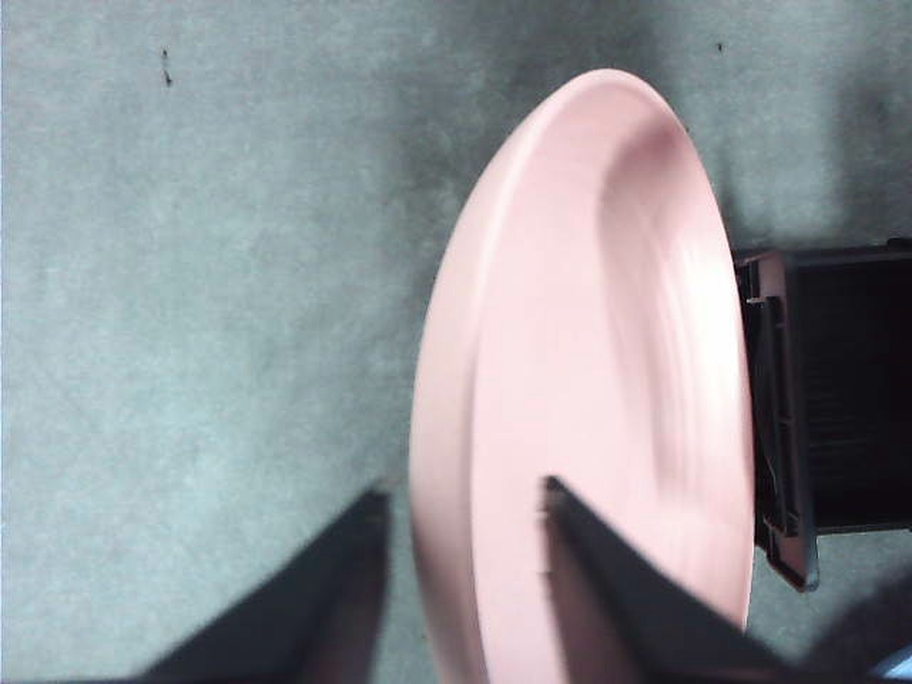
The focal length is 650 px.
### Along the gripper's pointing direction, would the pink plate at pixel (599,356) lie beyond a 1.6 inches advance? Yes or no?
Yes.

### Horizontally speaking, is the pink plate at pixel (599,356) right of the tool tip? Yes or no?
Yes.

